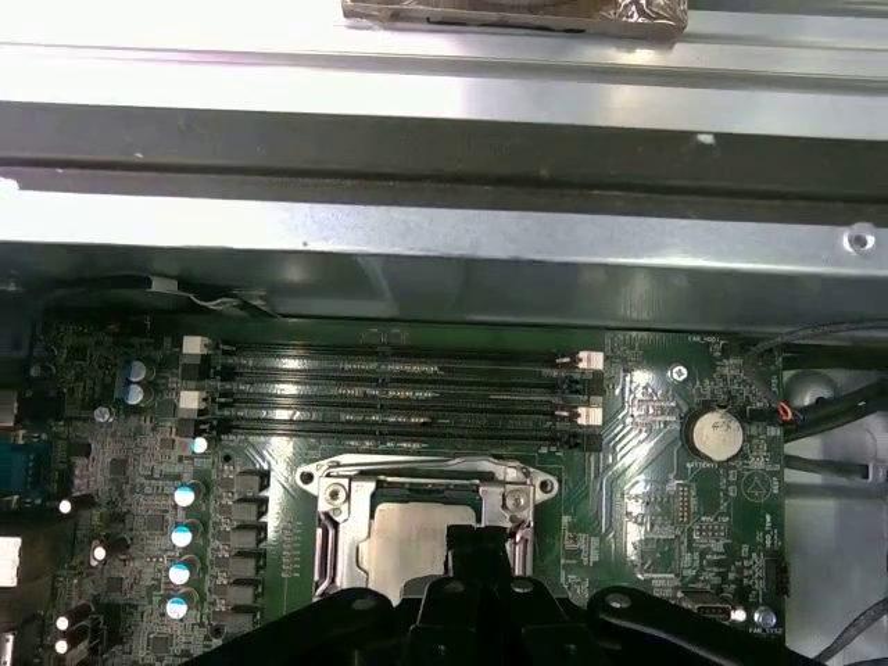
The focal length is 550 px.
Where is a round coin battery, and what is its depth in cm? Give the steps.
Position in the image: (713, 434)
Endpoints: (683, 434), (744, 434)
Span in pixels = 744 - 683 = 61 px
Actual span ≈ 2.3 cm
Depth = focal length · actual span / span in pixels = 550 · 2.3 / 61 = 20.7 cm
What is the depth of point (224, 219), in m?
0.073
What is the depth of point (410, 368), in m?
0.219
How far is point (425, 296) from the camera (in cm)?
16.8
